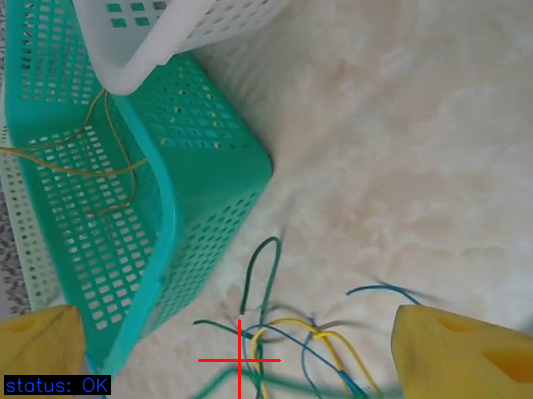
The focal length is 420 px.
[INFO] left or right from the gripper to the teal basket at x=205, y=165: left
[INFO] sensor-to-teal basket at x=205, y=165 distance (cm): 24
